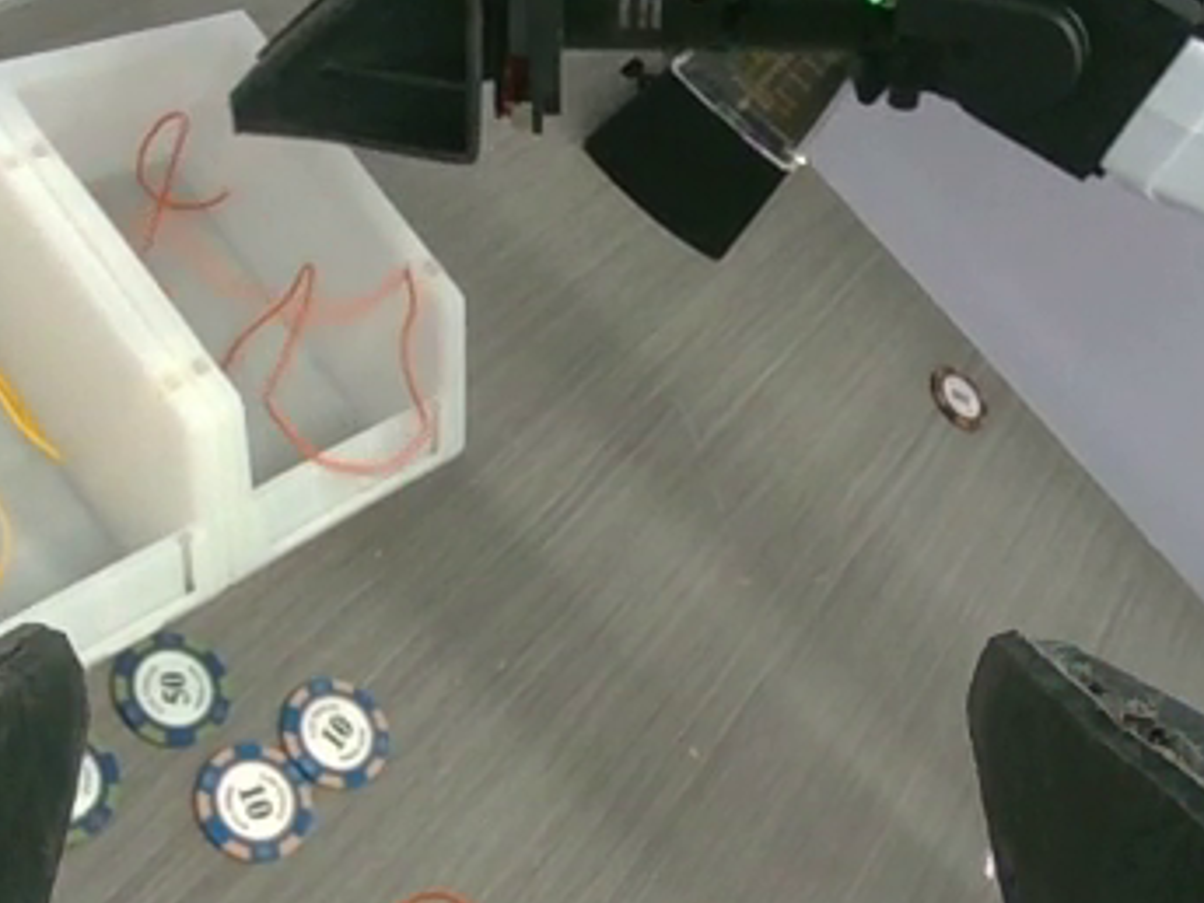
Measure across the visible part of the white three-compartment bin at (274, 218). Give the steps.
Actual size ≈ 18.5 cm
Opposite edges: (136, 37), (379, 498)
Size in pixels = √((379 - 136)² + (498 - 37)²) = 521 px
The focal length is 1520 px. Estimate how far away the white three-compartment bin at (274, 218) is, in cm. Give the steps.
Distance from the camera = focal length × actual size / size in pixels = 1520 × 18.5 / 521 = 54.0 cm
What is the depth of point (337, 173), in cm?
55.9
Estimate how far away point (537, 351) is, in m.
0.682
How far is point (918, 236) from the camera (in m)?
0.892
